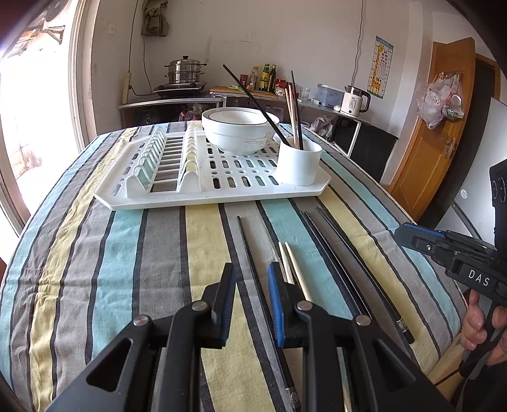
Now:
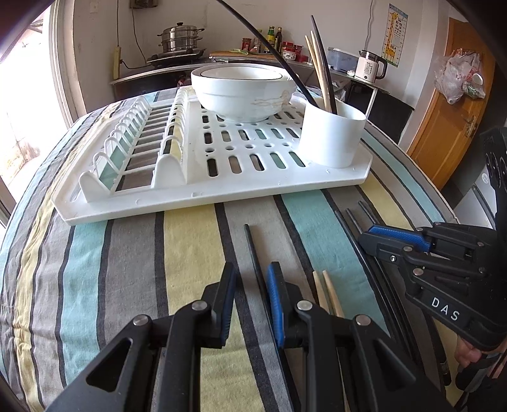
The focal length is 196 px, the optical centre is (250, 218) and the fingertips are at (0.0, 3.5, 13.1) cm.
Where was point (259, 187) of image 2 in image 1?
[247, 195]
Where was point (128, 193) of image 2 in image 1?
[160, 194]
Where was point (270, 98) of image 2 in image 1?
[257, 138]
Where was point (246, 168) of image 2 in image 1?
[238, 185]
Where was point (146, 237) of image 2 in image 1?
[173, 220]
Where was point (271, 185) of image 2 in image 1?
[254, 194]
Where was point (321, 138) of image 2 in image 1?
[290, 166]
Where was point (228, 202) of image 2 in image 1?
[227, 202]
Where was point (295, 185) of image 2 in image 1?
[270, 194]
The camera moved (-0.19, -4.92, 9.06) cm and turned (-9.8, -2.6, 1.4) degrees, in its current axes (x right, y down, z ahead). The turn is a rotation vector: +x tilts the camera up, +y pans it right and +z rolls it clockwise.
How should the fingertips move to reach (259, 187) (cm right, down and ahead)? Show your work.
Match in image 1: (247, 195)
Lens distortion: small
Corrected for the turn = (247, 195) rotated by (9.8, 2.6, -1.4) degrees = (255, 160)
Shift in y = 160 − 187 = -27 px
Pixels from centre = 160 − 218 = -58 px
Depth = (focal length × move down − pixels from centre × move ahead) ÷ shift = (196 × (-4.92) − (-58) × 9.06) ÷ (-27) = (-964.32 − (-525.48)) ÷ (-27) = -438.84 ÷ (-27) = 16.3 cm
Right of the camera = (x − centre x) × depth ÷ focal length = (259 − 250) × 16.3 ÷ 196 = 0.7 cm
Down from the camera = (y − centre y) × depth ÷ focal length = (187 − 218) × 16.3 ÷ 196 = -2.6 cm
From the fingertips = (right, down, depth) − fingertips = (0.7, -2.6, 16.3) − (0.0, 3.5, 13.1) = (0.7, -6.1, 3.2) cm
Would closing now pinch that exact spot? no
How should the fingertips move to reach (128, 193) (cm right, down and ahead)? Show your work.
Match in image 1: (160, 194)
Lens distortion: too large to triangulate
Depth ≈ 15.1 cm
Right of the camera ≈ -11.0 cm
Down from the camera ≈ -2.2 cm
From the fingertips = (right, down, depth) − fingertips = (-11.0, -2.2, 15.1) − (0.0, 3.5, 13.1) = (-11.0, -5.7, 2.0) cm
Would closing now pinch that exact spot? no
